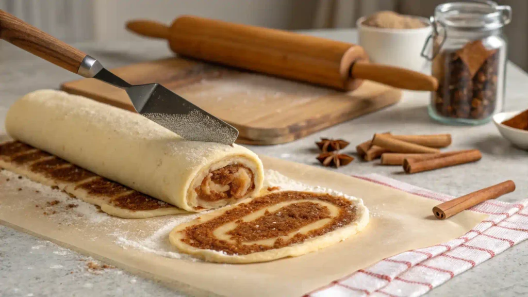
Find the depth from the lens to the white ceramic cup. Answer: 125.5 centimetres
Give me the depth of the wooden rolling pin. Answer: 125.5 centimetres
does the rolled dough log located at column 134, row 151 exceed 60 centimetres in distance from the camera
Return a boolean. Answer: True
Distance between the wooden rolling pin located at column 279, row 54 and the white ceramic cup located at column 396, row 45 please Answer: 14.7 centimetres
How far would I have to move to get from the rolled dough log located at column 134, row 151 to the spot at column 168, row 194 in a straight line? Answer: 6.3 centimetres
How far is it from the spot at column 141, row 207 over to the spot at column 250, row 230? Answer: 11.1 centimetres
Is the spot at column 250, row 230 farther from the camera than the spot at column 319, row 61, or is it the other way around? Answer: The spot at column 319, row 61
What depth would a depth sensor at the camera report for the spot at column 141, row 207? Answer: 91.4 centimetres
